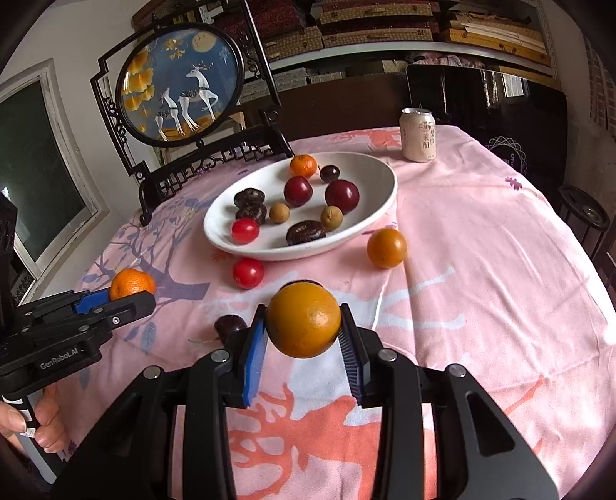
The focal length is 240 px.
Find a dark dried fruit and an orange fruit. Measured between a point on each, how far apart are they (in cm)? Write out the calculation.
Dark dried fruit: pixel (304, 231), depth ≈ 23.0 cm
Orange fruit: pixel (302, 315), depth ≈ 10.0 cm
Offset in the image plane ≈ 4.7 cm
Depth offset = 23.0 - 10.0 = 13.0 cm
Distance = √(offset in the image plane² + depth offset²) = √(4.7² + 13.0²) = 13.8 cm
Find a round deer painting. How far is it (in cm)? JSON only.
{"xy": [180, 82], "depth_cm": 36.7}
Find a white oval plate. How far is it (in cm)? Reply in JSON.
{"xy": [375, 181], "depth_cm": 30.0}
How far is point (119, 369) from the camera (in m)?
0.18
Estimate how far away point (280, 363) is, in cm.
16.6
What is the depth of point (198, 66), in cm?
35.7
